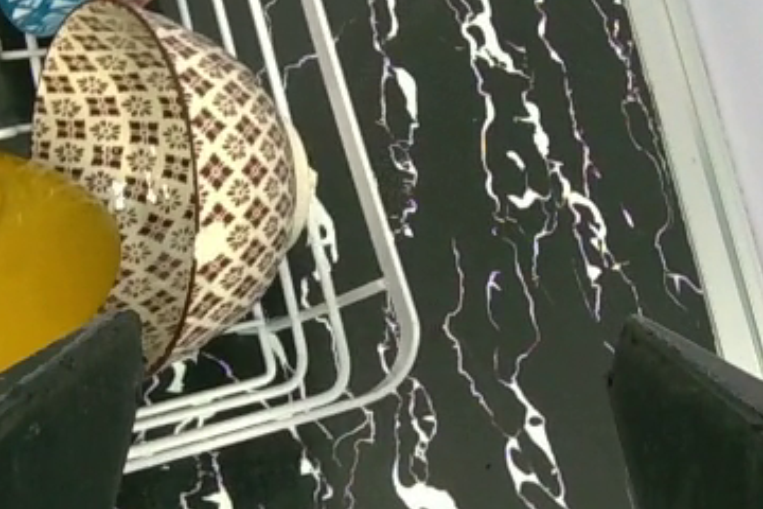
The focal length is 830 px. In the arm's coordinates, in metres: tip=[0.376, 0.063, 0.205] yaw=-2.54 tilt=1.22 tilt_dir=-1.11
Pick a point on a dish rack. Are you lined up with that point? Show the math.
Dish rack: pixel (187, 420)
Where the gripper would land if it went straight down: (201, 432)
Offset right in the image ~ -0.006 m
Offset up in the image ~ 0.005 m
Image right, in the arm's axes = (cos(yaw), sin(yaw)) = (cos(-2.54), sin(-2.54)) = (-0.824, -0.566)
Image up, in the arm's axes = (-sin(yaw), cos(yaw)) = (0.566, -0.824)
Move = offset right * image right + offset up * image up = -0.006 * (-0.824, -0.566) + 0.005 * (0.566, -0.824) = (0.008, -0.001) m
Target = tip + move = (0.376, 0.063) + (0.008, -0.001) = (0.384, 0.062) m
Length of the move = sqrt(0.008**2 + (-0.001)**2) = 0.008 m
Lined up (within 0.02 m)? 0.008 < 0.02, so yes
